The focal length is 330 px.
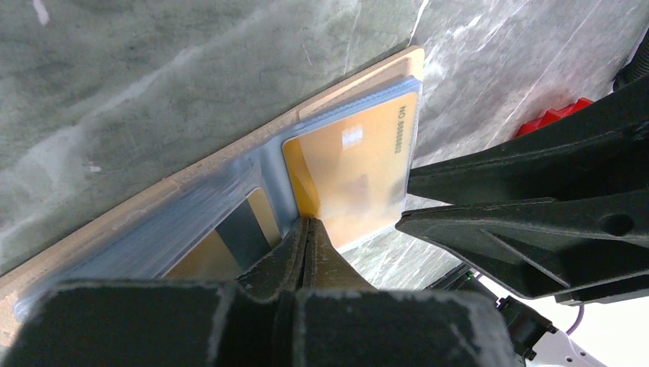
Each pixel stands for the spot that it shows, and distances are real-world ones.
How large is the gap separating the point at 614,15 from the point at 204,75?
13.39 inches

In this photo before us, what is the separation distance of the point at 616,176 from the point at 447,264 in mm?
325

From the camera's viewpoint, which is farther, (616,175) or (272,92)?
(616,175)

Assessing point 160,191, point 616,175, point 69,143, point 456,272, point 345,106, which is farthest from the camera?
point 456,272

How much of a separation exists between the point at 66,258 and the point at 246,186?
5.0cm

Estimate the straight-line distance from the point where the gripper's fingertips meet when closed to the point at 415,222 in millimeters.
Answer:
48

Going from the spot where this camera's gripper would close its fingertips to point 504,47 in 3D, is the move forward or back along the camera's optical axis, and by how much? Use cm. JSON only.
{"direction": "forward", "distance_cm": 2.9}

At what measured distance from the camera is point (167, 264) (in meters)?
0.088

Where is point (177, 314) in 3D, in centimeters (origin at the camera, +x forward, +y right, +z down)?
(3.2, -1.4, 1.3)

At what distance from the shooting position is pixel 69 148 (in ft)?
0.244

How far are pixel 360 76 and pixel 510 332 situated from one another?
0.481 m

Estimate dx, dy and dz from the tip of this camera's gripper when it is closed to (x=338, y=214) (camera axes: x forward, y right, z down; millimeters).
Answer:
(3, 13, -4)

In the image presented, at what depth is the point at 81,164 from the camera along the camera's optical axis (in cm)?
7.8

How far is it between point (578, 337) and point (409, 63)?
2.665 ft

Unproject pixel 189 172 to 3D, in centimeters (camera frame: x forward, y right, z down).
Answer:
(9.7, -4.0, -0.4)

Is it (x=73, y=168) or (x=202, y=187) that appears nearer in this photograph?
(x=73, y=168)

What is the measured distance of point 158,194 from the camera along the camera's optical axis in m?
0.094

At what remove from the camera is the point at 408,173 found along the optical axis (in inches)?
6.25

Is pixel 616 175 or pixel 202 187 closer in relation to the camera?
pixel 202 187

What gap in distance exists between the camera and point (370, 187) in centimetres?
15.0

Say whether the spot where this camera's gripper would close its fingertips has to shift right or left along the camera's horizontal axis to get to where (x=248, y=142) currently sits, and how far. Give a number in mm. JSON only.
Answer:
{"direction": "left", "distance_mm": 18}

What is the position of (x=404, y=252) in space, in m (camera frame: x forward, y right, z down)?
(0.286, 0.070, 0.058)

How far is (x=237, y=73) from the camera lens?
0.294 feet

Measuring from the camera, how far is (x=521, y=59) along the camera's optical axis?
0.203 metres

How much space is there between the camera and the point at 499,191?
165 mm

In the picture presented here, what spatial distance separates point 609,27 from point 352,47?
0.301 metres

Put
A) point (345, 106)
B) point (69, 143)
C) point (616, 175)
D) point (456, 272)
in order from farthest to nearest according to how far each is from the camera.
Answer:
point (456, 272), point (616, 175), point (345, 106), point (69, 143)
